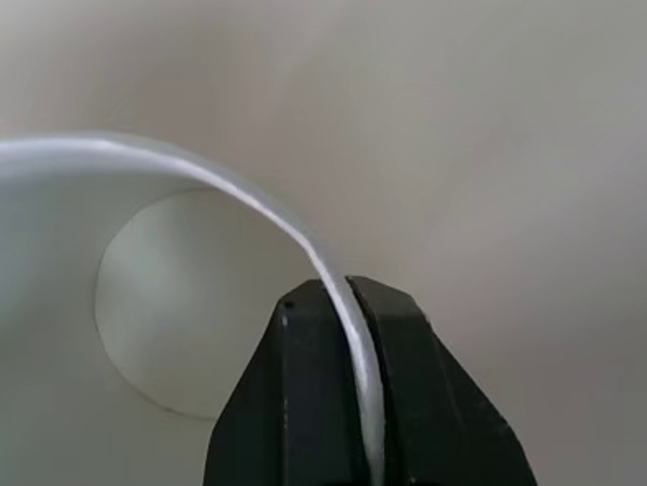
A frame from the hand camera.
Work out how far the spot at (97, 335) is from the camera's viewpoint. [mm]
140mm.

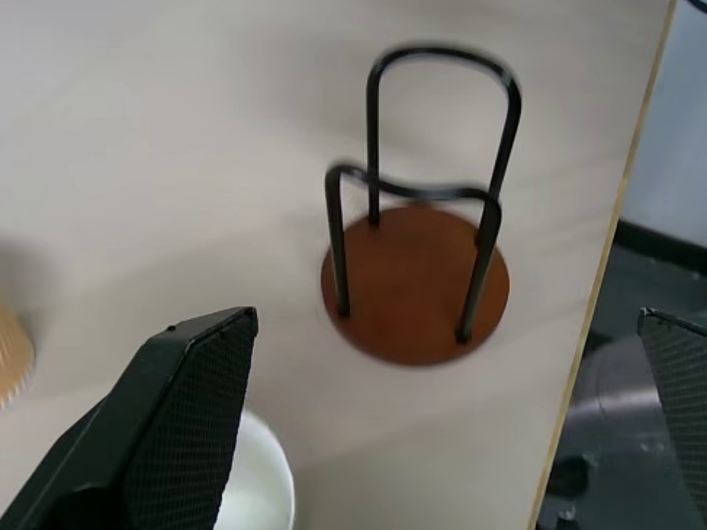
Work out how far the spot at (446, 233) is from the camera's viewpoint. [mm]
338mm.

